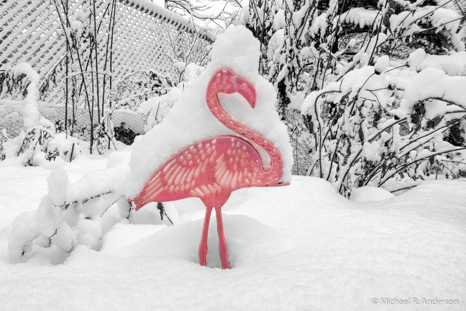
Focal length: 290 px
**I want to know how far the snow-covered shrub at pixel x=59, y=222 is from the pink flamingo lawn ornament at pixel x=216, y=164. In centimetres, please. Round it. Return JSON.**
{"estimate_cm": 60}

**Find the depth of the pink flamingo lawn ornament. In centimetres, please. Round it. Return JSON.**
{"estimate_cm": 103}

